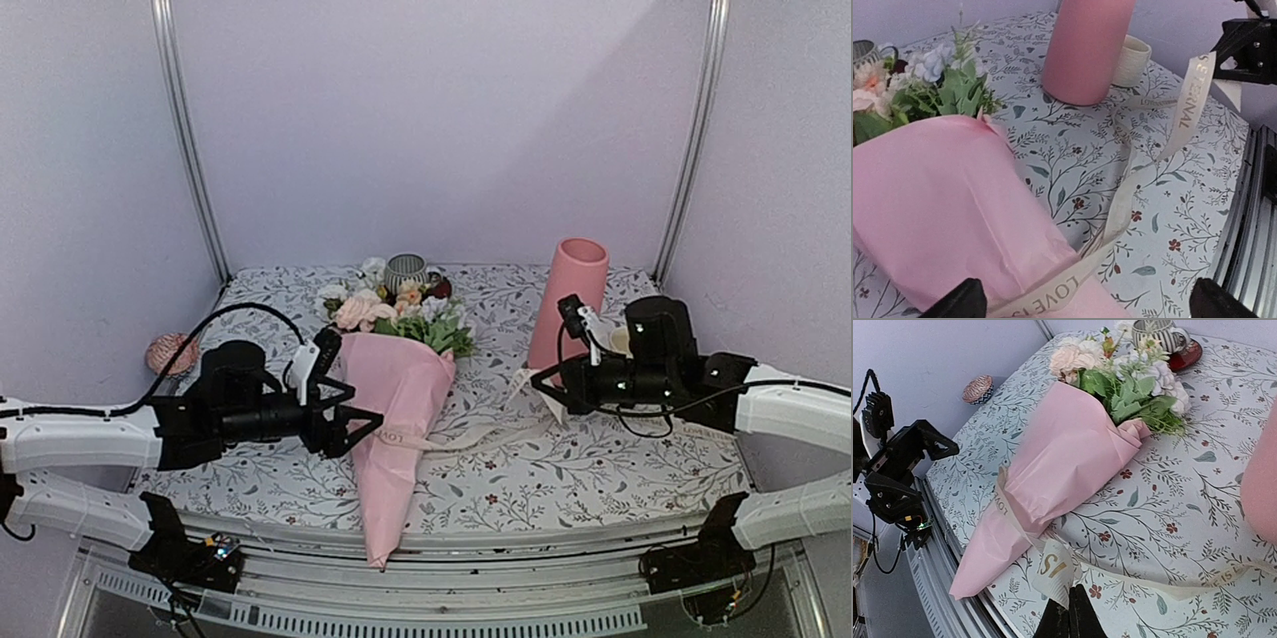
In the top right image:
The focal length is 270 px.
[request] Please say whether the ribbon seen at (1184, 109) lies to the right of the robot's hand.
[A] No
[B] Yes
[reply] B
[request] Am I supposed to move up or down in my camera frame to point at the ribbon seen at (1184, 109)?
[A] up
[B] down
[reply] A
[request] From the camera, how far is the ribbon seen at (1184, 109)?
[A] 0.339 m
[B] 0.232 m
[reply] B
